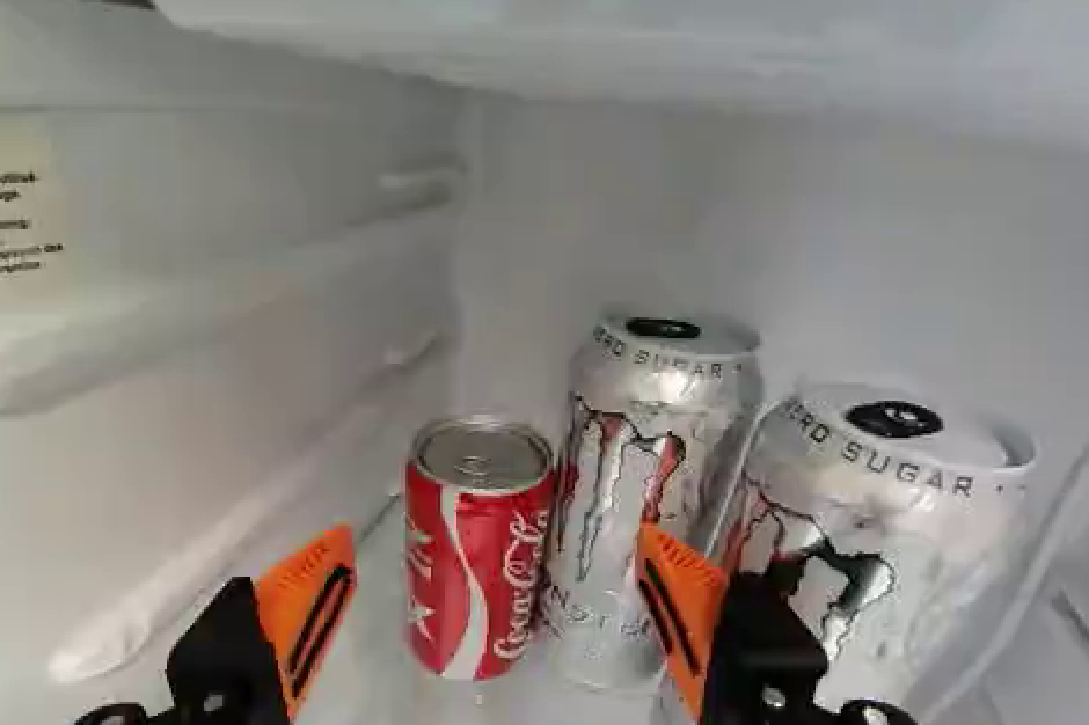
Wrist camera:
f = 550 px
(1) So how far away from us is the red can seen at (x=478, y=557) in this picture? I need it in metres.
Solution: The camera is 0.198 metres from the red can seen at (x=478, y=557).
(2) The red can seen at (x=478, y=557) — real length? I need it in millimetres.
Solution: It's about 107 millimetres long.
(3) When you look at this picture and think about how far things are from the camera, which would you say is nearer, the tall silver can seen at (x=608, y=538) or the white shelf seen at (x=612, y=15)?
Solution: The white shelf is closer to the camera.
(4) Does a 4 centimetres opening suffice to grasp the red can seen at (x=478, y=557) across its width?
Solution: No
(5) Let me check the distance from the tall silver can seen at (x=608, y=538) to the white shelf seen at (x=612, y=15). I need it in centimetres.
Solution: I get 14.5 centimetres.
